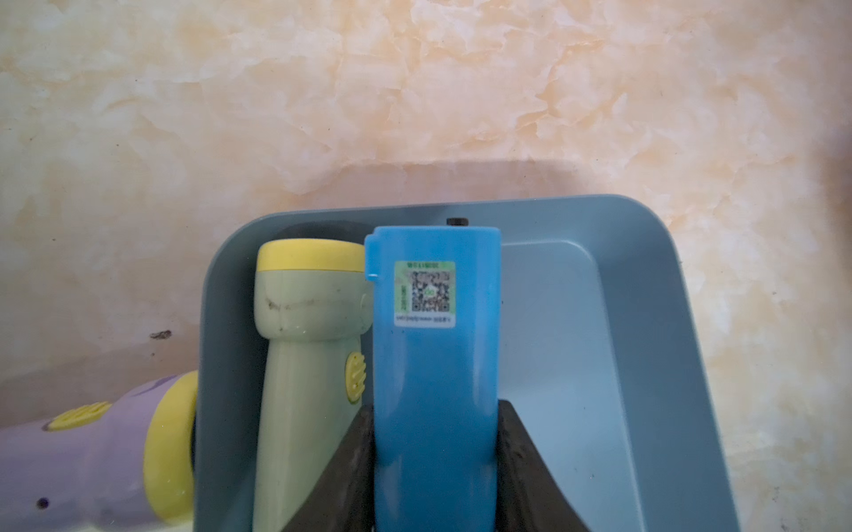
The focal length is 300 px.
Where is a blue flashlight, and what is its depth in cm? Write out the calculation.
Pixel: (435, 368)
Edges: (372, 379), (498, 379)
Size in pixels = 498 - 372 = 126 px
Real size ~ 3.0 cm
Depth = focal length * real size / size in pixels = 300 * 3.0 / 126 = 7.1 cm
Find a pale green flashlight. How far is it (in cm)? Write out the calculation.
Pixel: (304, 391)
Edges: (263, 385), (364, 385)
Size in pixels = 364 - 263 = 101 px
Real size ~ 3.3 cm
Depth = focal length * real size / size in pixels = 300 * 3.3 / 101 = 9.8 cm
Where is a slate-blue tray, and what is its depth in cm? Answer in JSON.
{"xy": [646, 368], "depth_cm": 13.9}
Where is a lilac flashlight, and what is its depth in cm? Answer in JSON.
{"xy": [92, 460], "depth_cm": 8.9}
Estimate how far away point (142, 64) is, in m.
0.149
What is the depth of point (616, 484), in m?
0.136
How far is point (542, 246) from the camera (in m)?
0.151
